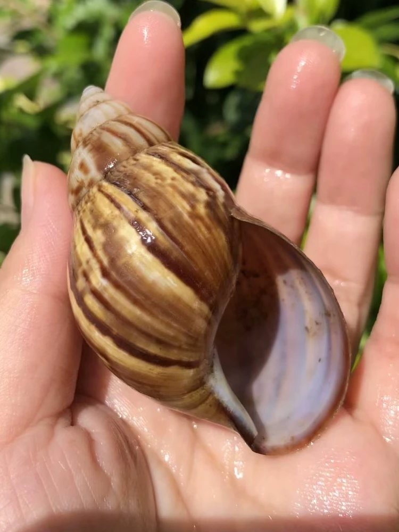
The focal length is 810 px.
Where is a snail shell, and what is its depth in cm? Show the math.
Position in the image: (196, 288)
Endpoints: (73, 131), (315, 434)
Span in the image = √((315 - 73)² + (434 - 131)²) = 388 px
Actual span ≈ 8.3 cm
Distance = focal length · actual span / span in the image = 810 · 8.3 / 388 = 17.3 cm
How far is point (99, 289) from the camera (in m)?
0.164
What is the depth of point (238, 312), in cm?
20.4
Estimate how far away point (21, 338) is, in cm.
17.2
